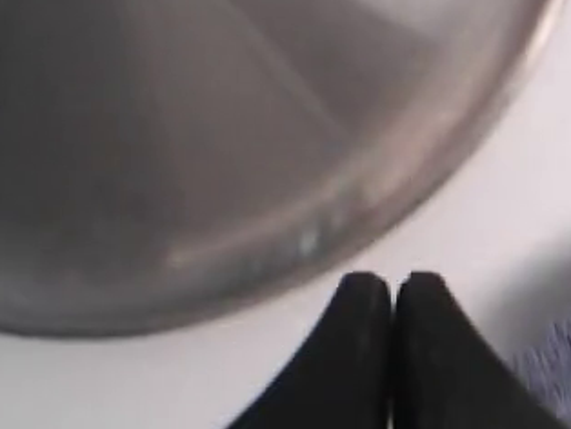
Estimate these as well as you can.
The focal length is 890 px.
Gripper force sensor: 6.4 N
**I'd like the distance from the camera to the point at <533, 208>. (in cm) Round it. Tell me briefly.**
It's about 22 centimeters away.

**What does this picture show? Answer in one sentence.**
A blurry close-up shows part of a shiny, round, grey metallic object on a white surface, with two dark gripper fingers at the bottom and a bit of something bluish-purple and textured in the lower right corner.

**Give the depth of the plate at <164, 8> relative to the camera. (in cm) Round it. Tell me briefly.**
It's 23 centimeters away.

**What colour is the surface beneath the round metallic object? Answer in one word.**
White

**what is distance of the point at <75, 235> to the camera
(in cm) Round it. Tell me briefly.**
The depth is 25 centimeters.

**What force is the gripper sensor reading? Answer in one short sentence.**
The gripper force sensor reads 6.4 N.

